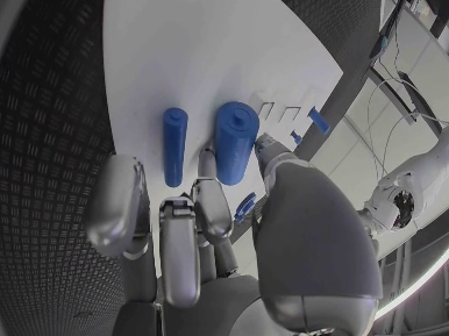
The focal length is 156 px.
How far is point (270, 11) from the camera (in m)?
0.08
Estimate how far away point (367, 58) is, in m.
0.40
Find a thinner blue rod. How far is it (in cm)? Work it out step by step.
Location: (175, 147)
Opposite edges: (175, 108), (175, 186)
Apparent span = 186 - 108 = 78 px
True span ≈ 4.7 cm
Depth = focal length · true span / apparent span = 156 · 4.7 / 78 = 9.4 cm
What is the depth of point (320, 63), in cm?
17.5
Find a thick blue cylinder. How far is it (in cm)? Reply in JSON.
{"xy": [234, 141], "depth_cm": 11.1}
